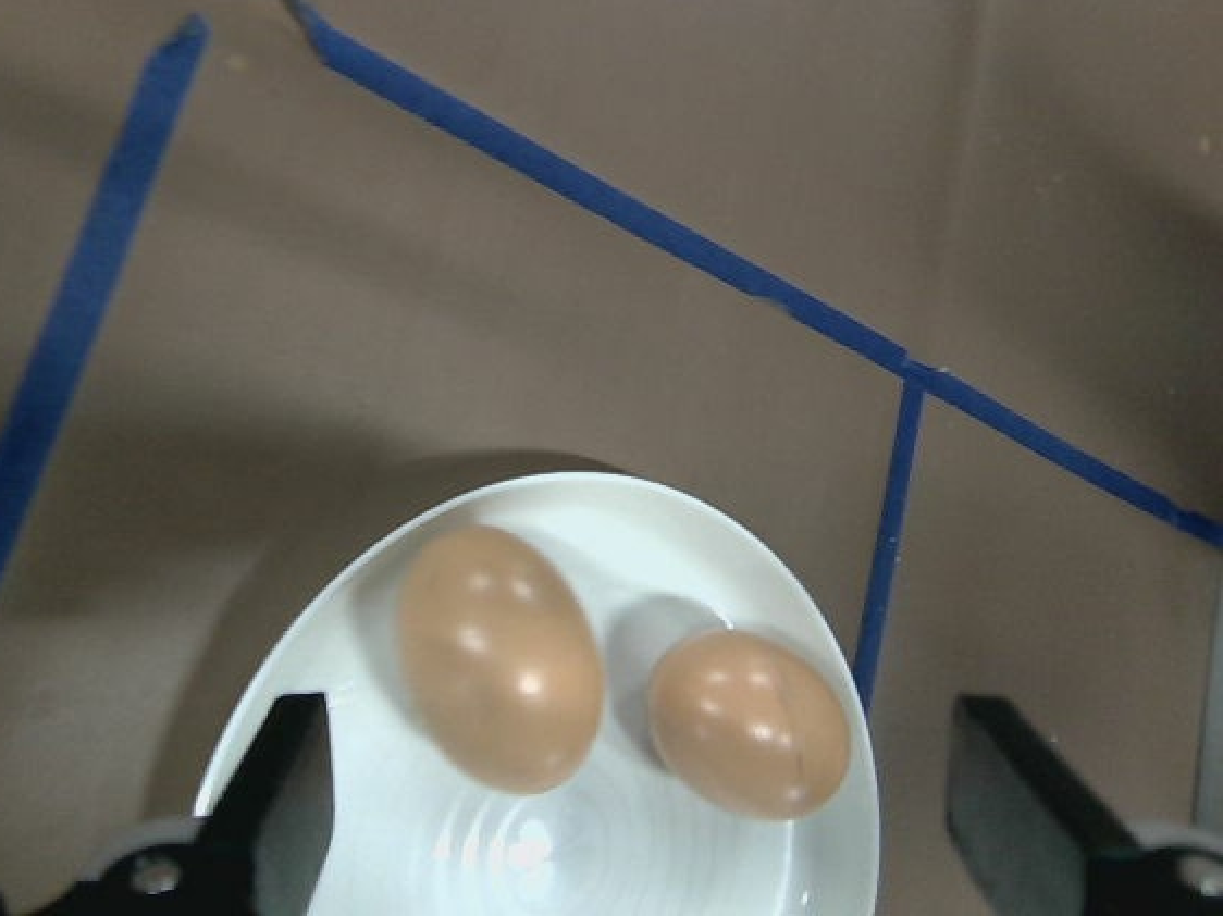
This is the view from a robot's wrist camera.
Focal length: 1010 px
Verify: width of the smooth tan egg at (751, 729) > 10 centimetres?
no

